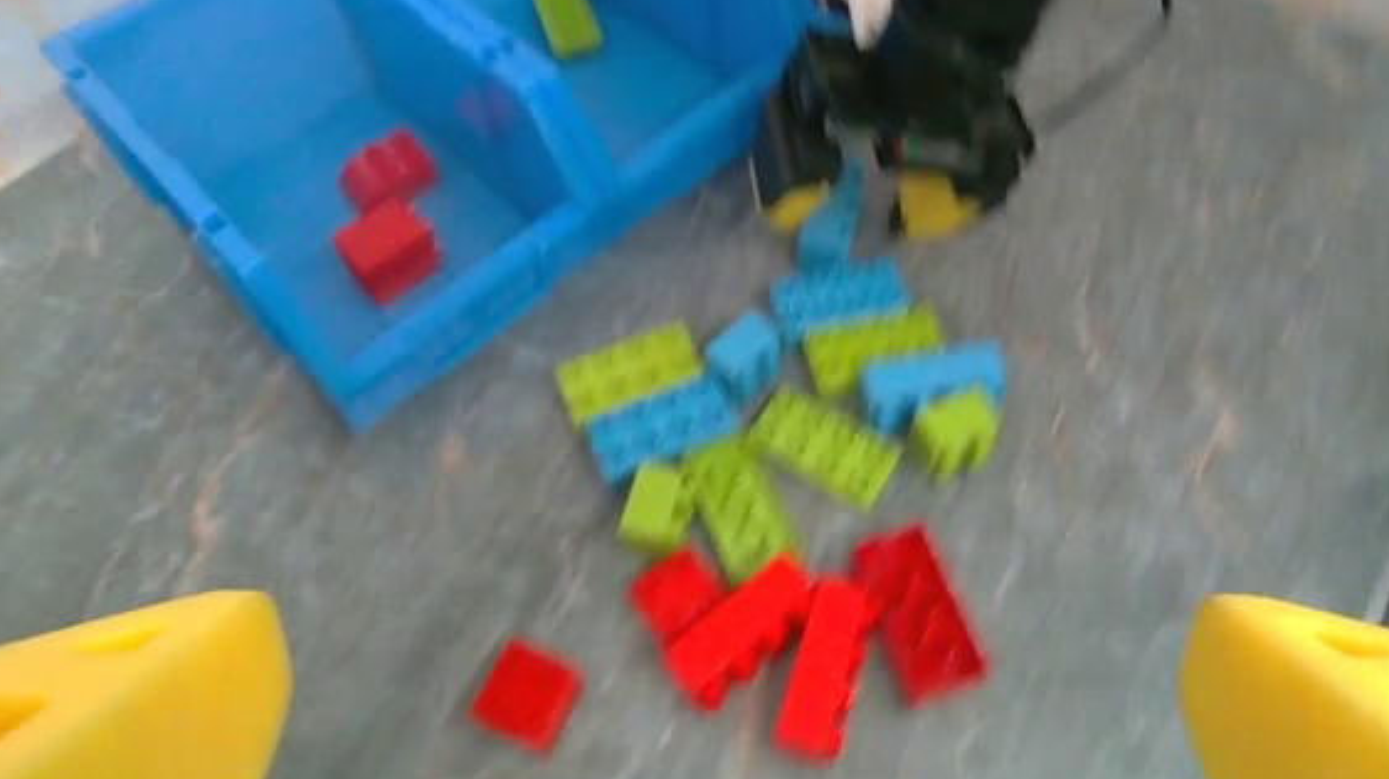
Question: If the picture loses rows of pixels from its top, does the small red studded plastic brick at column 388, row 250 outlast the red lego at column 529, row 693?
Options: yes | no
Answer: no

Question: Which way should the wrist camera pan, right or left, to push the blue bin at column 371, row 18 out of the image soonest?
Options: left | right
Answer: right

